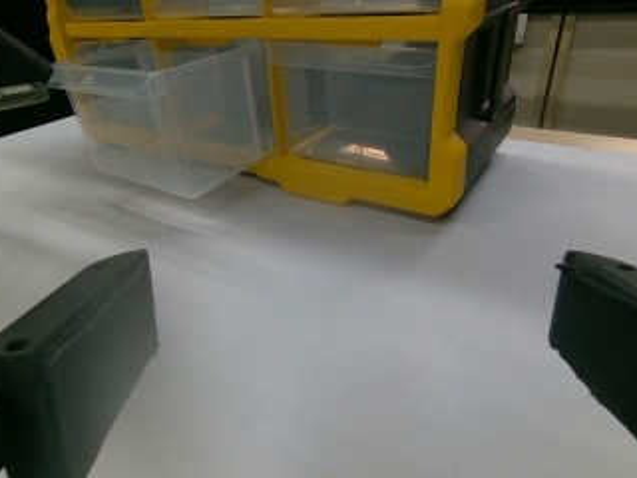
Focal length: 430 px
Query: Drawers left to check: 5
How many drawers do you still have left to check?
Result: I have 5 drawers left to check.
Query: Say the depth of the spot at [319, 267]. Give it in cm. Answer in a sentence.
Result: The spot at [319, 267] sits about 24.6 cm away.
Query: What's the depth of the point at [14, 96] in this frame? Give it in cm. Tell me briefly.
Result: Somewhere near 22.1 cm.
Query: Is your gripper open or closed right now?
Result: It is open.
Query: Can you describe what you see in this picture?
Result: A yellow and black storage organizer with clear plastic drawers, one of them pulled out, stands on a white surface in front of two dark gripper fingers.
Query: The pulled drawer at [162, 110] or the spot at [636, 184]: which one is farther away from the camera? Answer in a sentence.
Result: The spot at [636, 184] is the farther one.
